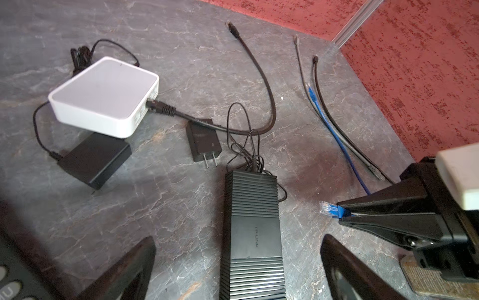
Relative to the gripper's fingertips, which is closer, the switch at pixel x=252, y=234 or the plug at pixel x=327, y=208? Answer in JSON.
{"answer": "switch"}
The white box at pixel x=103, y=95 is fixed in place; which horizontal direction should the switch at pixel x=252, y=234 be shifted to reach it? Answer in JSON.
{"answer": "left"}
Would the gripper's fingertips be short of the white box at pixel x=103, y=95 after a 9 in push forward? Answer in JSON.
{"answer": false}
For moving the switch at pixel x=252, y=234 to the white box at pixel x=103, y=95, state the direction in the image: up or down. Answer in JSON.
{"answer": "up"}
